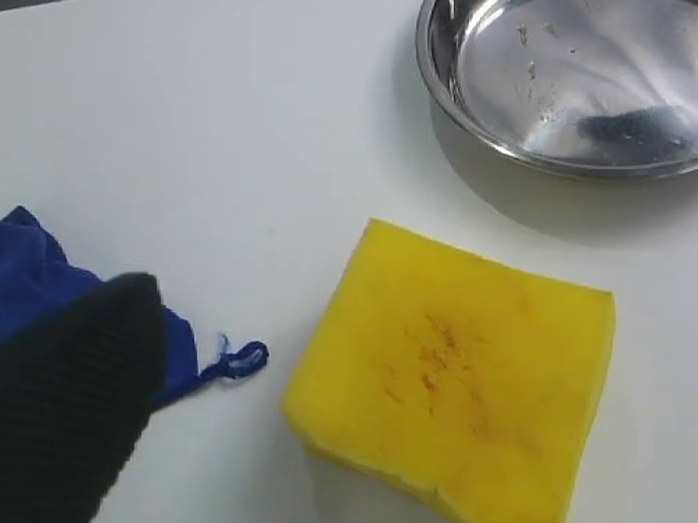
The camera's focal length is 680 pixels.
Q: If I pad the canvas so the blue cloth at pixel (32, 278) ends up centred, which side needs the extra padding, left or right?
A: Left
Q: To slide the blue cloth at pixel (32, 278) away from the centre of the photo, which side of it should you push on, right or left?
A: Right
